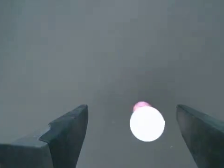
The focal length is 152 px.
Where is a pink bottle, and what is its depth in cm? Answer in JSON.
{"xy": [146, 122], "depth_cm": 11.8}
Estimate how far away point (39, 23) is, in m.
0.19
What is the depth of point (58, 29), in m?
0.18
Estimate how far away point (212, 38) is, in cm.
17.1
